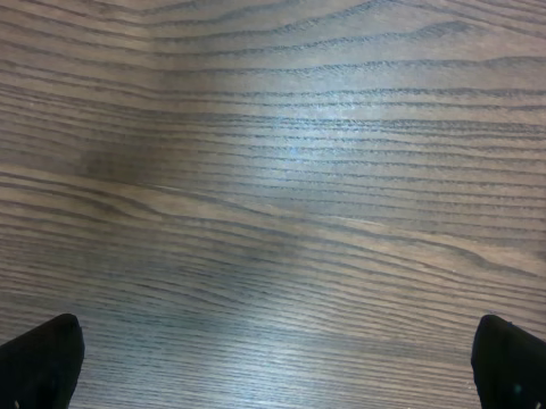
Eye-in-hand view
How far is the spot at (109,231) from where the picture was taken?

Depth: 8.0 in.

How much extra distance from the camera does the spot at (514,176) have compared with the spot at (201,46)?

Roughly 1.2 in farther from the camera.

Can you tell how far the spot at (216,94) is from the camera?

7.7 in.

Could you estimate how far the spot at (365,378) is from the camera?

Roughly 9.3 in from the viewpoint.

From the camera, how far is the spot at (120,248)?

I'd say 8.1 in.

